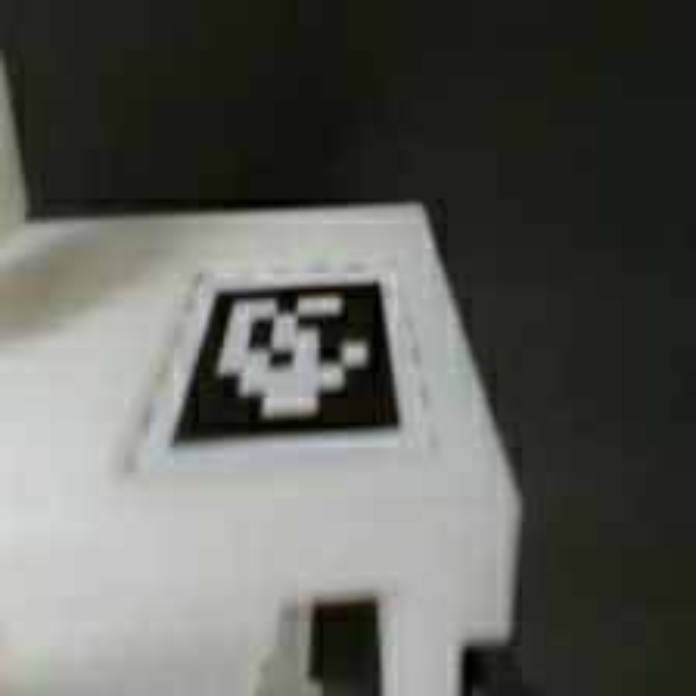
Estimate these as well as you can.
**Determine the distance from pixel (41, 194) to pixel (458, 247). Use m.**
0.103

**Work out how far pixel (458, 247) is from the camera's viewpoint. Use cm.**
12.8

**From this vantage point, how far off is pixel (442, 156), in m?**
0.122

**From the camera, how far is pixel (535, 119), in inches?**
4.8

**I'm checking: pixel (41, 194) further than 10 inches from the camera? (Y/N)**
N

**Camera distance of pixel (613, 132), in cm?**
12.3

